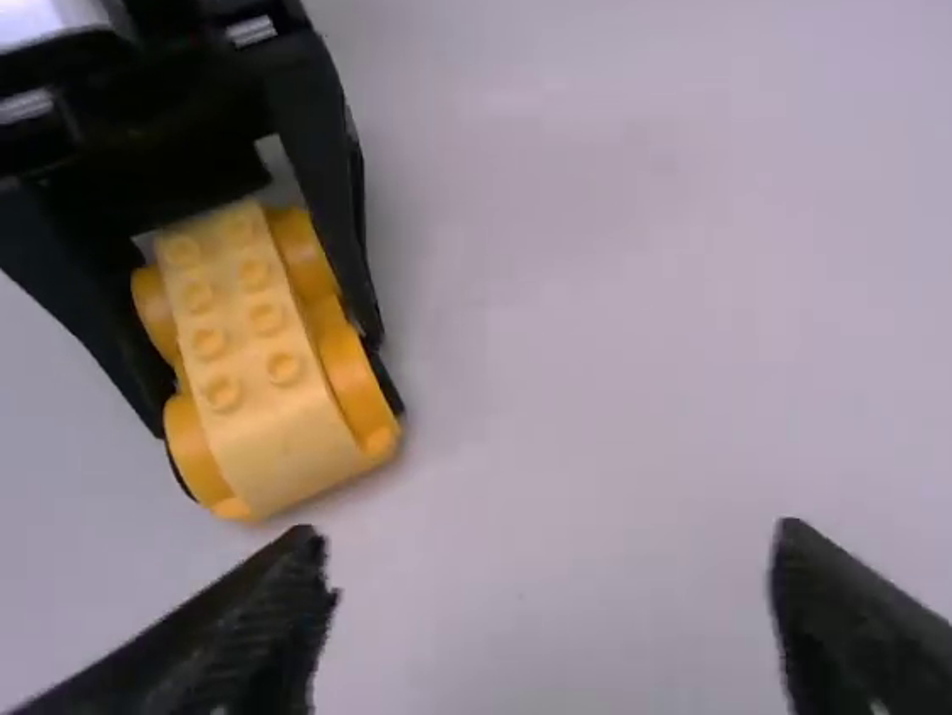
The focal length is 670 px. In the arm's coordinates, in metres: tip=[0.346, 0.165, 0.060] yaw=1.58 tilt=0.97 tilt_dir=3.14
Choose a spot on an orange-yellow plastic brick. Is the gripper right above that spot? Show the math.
Orange-yellow plastic brick: at (280, 414)
Going straight down, the gripper lands at: (546, 624)
Gap right in the picture ≈ -0.070 m
Gap up in the picture ≈ 0.048 m
Picture right, in the arm's axes = (cos(yaw), sin(yaw)) = (cos(1.58), sin(1.58)) = (-0.009, 1.000)
Picture up, in the arm's axes = (-sin(yaw), cos(yaw)) = (-1.000, -0.009)
Move = gap right · picture right + gap up · picture up = -0.070 · (-0.009, 1.000) + 0.048 · (-1.000, -0.009) = (-0.047, -0.070) m
Target = tip + move = (0.346, 0.165) + (-0.047, -0.070) = (0.299, 0.095) m
Length of the move = √((-0.047)² + (-0.070)²) = 0.084 m
Lined up (within 0.02 m)? 0.084 ≥ 0.02, so no
